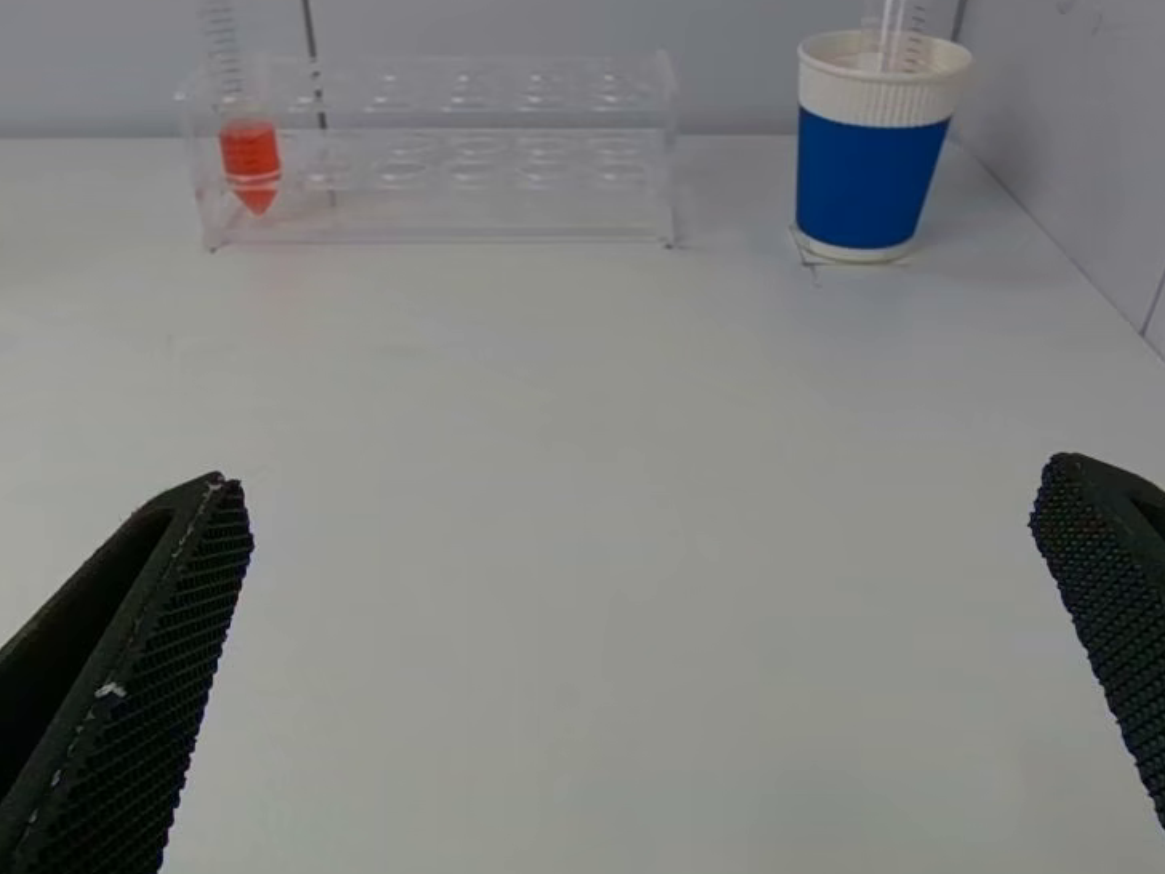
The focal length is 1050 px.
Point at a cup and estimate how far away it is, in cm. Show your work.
Position in the image: (877, 112)
Endpoints: (880, 262), (884, 73)
Span in pixels = √((884 - 880)² + (262 - 73)²) = 189 px
True span ≈ 8.7 cm
Depth = focal length × true span / span in pixels = 1050 × 8.7 / 189 = 48.3 cm
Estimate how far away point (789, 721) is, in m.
0.282
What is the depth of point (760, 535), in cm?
34.4
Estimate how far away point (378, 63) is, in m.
0.645
